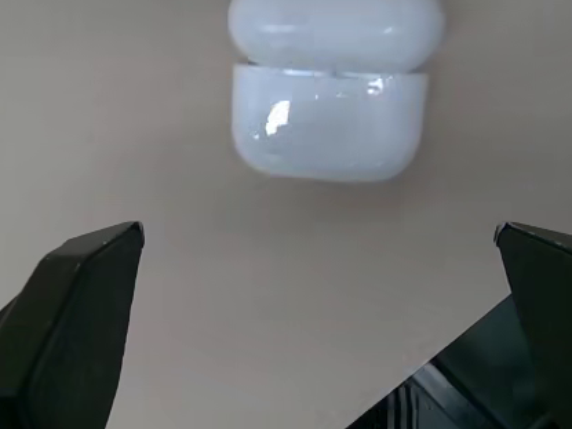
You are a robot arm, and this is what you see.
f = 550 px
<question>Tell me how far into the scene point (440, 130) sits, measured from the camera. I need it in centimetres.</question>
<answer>14.9</answer>
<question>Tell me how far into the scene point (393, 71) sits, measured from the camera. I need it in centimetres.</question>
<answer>13.4</answer>
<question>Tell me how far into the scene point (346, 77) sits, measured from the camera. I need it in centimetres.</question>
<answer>13.5</answer>
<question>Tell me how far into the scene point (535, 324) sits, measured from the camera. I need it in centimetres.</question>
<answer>8.6</answer>
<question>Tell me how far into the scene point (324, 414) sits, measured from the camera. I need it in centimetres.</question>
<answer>17.4</answer>
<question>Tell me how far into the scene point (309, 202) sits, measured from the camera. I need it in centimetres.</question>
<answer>15.3</answer>
